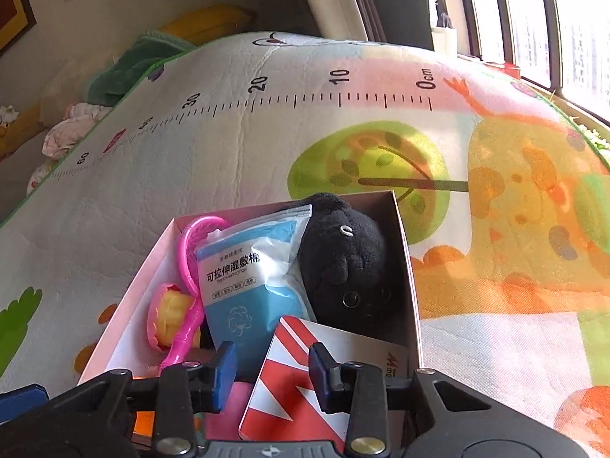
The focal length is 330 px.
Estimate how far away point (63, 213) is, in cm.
44.8
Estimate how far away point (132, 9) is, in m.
0.832
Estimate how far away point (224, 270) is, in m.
0.210
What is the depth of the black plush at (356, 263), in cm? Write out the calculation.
Actual span ≈ 5.4 cm
Edge pixels: (303, 278), (386, 256)
Span in pixels = √((386 - 303)² + (278 - 256)²) = 86 px
Distance from the camera = focal length × actual span / span in pixels = 330 × 5.4 / 86 = 20.7 cm
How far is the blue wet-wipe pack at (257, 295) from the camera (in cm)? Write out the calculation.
Actual span ≈ 6.7 cm
Edge pixels: (203, 302), (304, 290)
Span in pixels = √((304 - 203)² + (302 - 290)²) = 102 px
Distance from the camera = focal length × actual span / span in pixels = 330 × 6.7 / 102 = 21.7 cm
